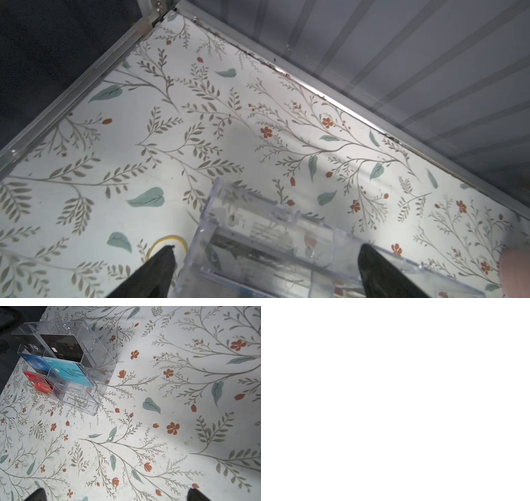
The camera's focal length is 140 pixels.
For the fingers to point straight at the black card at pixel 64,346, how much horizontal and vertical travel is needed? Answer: Left by 79 millimetres, up by 77 millimetres
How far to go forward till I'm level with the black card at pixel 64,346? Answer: 184 millimetres
